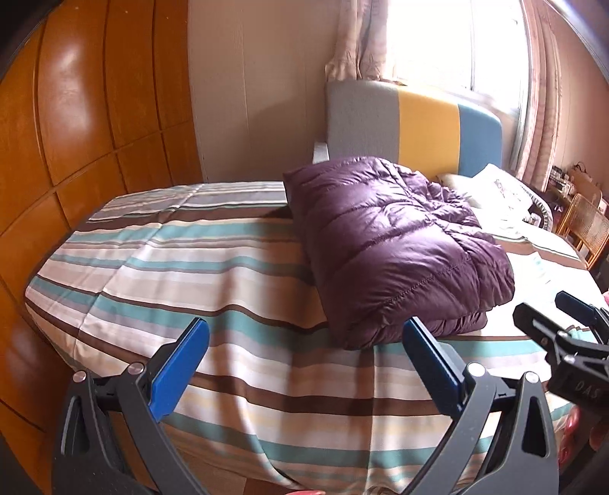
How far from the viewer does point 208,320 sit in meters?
0.248

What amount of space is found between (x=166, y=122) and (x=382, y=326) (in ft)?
4.897

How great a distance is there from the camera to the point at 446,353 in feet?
0.238

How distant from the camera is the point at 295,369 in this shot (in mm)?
207

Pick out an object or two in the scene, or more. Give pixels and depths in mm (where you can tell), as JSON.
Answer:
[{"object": "striped bed", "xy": [197, 267], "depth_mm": 327}, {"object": "wicker chair", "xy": [586, 229]}]

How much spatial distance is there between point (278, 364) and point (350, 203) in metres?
0.187

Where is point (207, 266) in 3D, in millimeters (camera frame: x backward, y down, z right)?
(-327, 17, -143)

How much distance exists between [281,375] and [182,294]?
178 mm

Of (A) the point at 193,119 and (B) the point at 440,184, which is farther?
(A) the point at 193,119

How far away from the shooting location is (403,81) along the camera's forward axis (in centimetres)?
96.8

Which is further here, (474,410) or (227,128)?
(227,128)

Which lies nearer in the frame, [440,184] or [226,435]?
[226,435]

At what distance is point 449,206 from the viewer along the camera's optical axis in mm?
264

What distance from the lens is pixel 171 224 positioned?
1.431 feet

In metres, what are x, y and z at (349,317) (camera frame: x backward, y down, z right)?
(-0.183, 0.051, 0.037)

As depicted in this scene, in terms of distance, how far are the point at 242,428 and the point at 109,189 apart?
3.602ft

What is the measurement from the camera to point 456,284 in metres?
0.169

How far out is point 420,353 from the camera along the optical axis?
3.31 inches
